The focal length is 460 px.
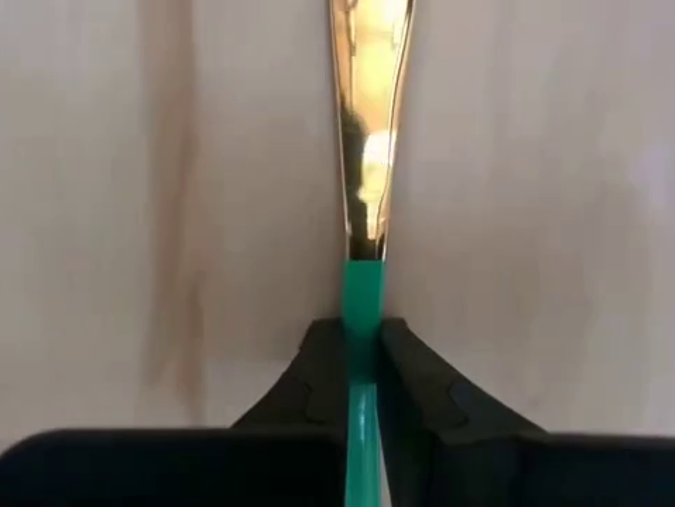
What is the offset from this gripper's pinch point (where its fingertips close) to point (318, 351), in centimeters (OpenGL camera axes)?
(-0.9, 0.2, 3.0)

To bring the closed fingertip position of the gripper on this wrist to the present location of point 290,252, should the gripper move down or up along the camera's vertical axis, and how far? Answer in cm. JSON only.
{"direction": "up", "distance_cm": 1.9}

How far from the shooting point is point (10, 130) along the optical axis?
69mm

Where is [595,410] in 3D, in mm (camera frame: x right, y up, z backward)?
(56, -34, -100)

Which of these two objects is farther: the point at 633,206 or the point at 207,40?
the point at 633,206

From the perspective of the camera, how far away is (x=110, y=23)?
68mm

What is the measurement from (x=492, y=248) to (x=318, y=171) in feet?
0.120

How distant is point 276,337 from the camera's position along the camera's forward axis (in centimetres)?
8.4

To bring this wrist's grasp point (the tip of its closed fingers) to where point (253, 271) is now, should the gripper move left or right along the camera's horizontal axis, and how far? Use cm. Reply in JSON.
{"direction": "left", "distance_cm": 2.0}

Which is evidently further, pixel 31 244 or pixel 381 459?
pixel 381 459

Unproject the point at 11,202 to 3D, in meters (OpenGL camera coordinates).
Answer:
(-0.053, 0.008, -0.071)

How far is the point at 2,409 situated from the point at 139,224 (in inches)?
1.67

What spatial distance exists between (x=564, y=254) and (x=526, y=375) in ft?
0.085

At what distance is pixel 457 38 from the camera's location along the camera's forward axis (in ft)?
0.257

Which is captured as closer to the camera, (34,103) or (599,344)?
(34,103)

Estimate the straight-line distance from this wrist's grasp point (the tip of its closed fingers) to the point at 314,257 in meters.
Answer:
0.035

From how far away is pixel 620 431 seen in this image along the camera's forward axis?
0.338ft

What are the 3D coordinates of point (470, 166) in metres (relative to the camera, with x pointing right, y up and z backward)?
(0.024, 0.016, -0.084)

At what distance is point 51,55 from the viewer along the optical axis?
0.222 feet

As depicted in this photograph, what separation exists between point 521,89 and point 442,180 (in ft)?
0.070

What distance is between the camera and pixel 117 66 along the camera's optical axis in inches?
2.74

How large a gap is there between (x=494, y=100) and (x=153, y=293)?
6.9 cm

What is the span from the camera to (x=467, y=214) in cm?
8.5

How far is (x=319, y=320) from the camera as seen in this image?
0.276 ft

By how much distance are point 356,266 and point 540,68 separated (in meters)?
0.048
